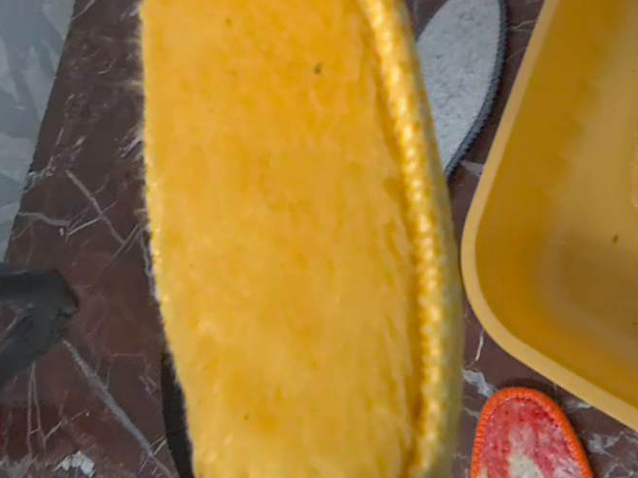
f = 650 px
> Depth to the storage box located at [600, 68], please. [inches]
Around 13.8 in.
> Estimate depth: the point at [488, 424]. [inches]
14.6 in or so.
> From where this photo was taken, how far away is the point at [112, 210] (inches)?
It's roughly 25.5 in from the lens.
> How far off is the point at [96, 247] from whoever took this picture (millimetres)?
Approximately 649 mm.
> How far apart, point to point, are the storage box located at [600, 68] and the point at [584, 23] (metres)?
It's about 0.031 m.
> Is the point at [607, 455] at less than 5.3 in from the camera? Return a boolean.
false
